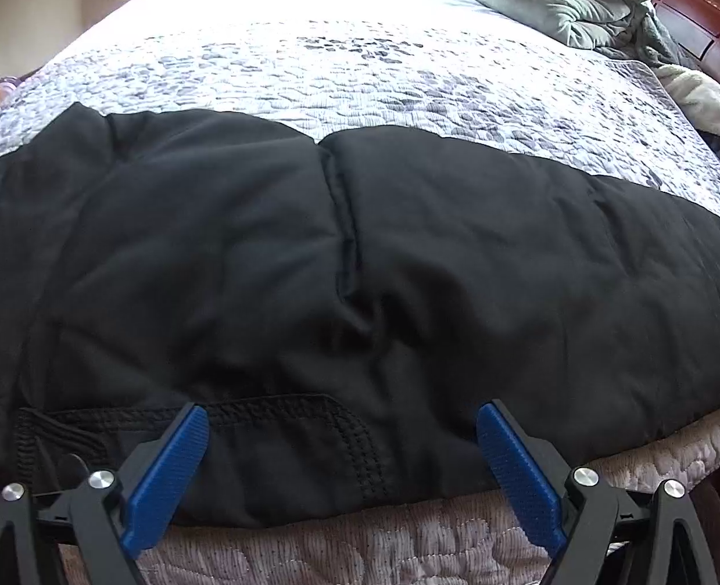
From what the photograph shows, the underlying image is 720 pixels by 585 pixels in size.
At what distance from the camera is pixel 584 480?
0.208 feet

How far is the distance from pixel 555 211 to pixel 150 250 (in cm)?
22.5

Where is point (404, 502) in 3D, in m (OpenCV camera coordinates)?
(0.019, 0.085, 0.126)

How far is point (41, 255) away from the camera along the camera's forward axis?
13.1 cm

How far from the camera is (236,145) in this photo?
176 mm

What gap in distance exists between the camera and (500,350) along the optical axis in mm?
146

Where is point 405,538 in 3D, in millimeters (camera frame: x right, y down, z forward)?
(20, 101, 122)

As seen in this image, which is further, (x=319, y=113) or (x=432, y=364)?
(x=319, y=113)

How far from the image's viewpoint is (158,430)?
0.384 ft

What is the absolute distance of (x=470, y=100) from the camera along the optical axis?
1.074 feet

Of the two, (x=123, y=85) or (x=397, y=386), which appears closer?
(x=397, y=386)

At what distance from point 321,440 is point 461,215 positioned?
0.124 m

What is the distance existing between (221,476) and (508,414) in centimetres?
10.4

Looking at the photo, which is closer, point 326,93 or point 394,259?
point 394,259

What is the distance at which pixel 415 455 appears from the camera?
0.130m

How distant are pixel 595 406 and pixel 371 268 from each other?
137 mm

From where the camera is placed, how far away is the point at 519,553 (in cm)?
12.4
